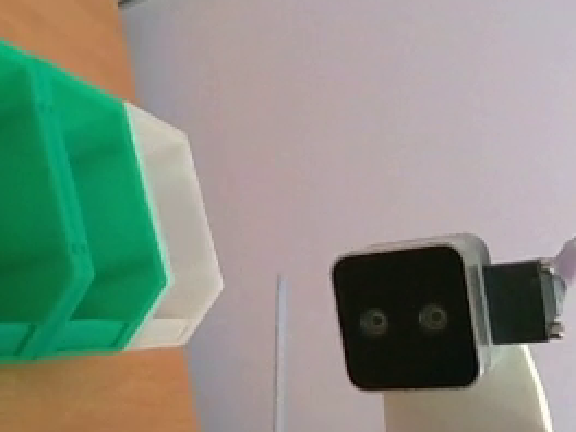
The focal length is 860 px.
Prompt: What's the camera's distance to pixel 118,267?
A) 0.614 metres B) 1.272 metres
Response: A

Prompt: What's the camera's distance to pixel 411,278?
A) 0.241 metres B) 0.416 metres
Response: A

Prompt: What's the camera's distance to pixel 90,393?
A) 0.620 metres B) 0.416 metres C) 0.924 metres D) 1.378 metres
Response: A

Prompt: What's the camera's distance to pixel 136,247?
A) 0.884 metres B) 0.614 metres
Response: B

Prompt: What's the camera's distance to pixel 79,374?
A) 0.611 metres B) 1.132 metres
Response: A

